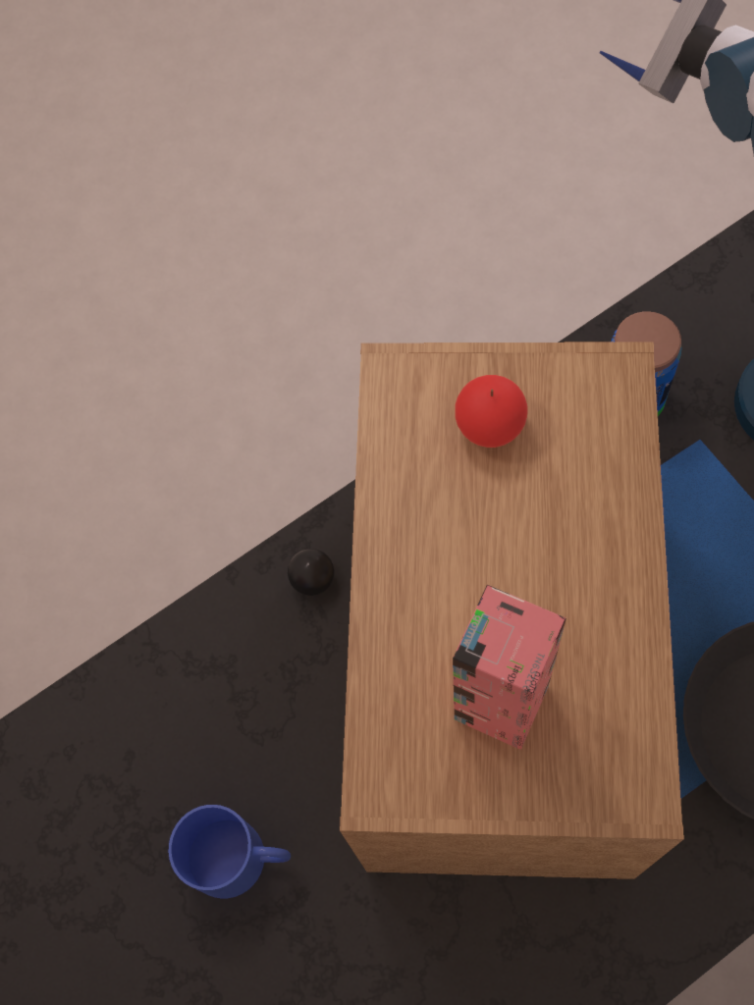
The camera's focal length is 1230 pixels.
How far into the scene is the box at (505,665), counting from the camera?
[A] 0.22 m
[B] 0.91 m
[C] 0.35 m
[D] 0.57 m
B
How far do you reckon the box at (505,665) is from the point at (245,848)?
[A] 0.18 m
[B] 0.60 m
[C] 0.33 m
B
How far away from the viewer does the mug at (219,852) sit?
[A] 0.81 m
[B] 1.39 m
B
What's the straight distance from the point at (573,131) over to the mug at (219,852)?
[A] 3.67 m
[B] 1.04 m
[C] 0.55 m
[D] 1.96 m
D
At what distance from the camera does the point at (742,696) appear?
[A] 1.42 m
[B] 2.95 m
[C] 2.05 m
A
